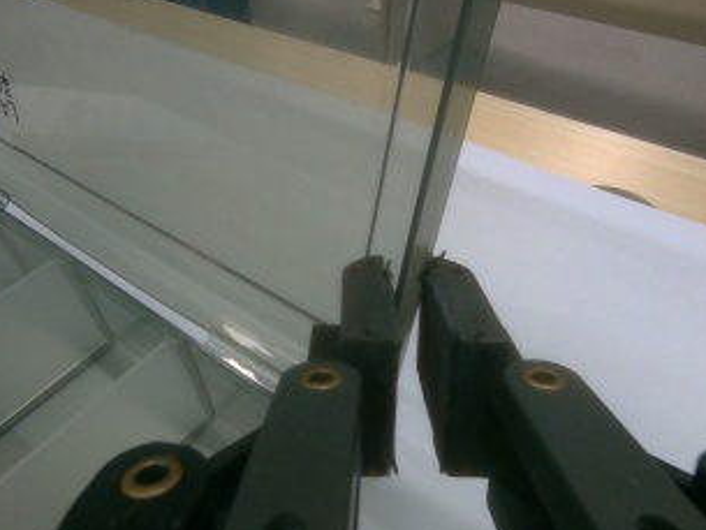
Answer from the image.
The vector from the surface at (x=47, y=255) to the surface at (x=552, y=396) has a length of 152 millimetres.
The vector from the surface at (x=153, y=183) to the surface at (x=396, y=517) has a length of 113 millimetres.
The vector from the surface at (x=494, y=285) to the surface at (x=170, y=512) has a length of 163 millimetres.
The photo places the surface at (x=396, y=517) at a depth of 136 millimetres.
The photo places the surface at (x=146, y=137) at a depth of 132 millimetres.
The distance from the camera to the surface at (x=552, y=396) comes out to 64 millimetres.
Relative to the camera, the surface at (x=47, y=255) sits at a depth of 155 millimetres.
